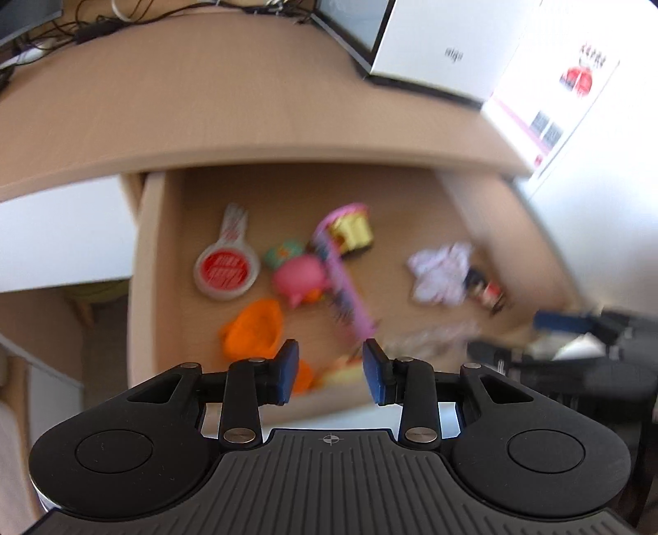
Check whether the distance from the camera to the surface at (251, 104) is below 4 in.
no

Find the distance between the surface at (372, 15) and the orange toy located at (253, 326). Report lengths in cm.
about 44.2 cm

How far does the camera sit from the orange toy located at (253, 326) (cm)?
about 26.5 cm

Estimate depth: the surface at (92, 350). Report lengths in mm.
about 783 mm

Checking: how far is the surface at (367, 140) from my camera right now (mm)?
about 270 mm

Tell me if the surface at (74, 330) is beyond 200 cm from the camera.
no

